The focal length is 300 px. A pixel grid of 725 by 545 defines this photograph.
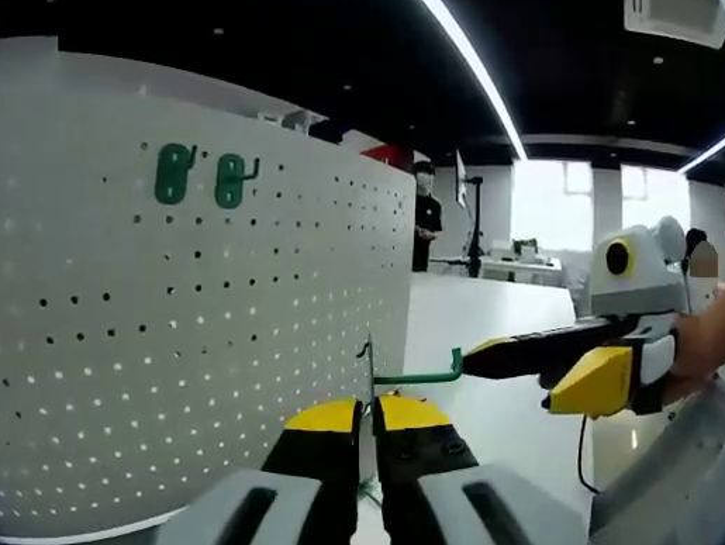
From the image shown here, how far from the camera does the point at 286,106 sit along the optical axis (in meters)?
3.053

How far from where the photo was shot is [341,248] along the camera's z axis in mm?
340

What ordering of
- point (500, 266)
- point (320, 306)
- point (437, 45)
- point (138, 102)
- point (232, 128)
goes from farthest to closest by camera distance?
point (500, 266), point (437, 45), point (320, 306), point (232, 128), point (138, 102)

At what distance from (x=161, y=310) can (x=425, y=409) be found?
193 mm

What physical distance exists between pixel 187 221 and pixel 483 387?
1.781ft

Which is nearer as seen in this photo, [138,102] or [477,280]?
[138,102]

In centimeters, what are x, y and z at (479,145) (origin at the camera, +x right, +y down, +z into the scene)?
(208.6, -223.5, 466.8)

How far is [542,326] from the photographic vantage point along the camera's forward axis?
867 millimetres

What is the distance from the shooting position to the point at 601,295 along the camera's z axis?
0.173 meters

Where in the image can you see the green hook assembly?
[404,378]

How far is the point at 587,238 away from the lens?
4.107 m

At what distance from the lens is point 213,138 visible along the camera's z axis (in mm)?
195

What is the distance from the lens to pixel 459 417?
41.6cm

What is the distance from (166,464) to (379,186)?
15.87 inches

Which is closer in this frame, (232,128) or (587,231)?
(232,128)

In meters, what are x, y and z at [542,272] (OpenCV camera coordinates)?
(2.038, 0.019, 2.934)

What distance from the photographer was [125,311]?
0.522 ft

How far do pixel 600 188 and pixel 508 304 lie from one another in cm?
487.4
